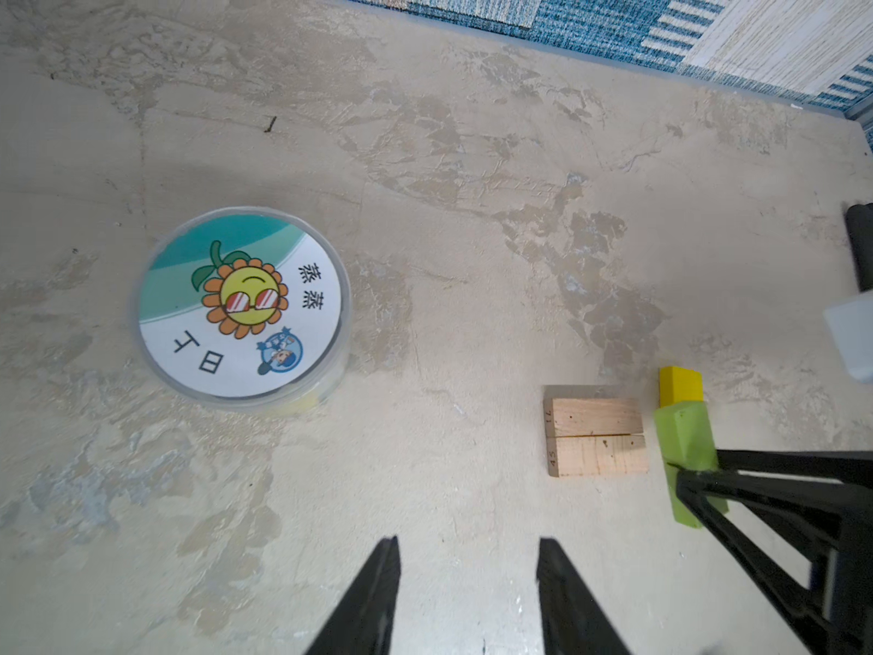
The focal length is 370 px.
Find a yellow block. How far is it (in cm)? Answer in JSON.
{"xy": [681, 380], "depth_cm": 29.9}
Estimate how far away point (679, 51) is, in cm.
44.6
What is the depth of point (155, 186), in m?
0.24
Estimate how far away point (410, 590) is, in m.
0.22
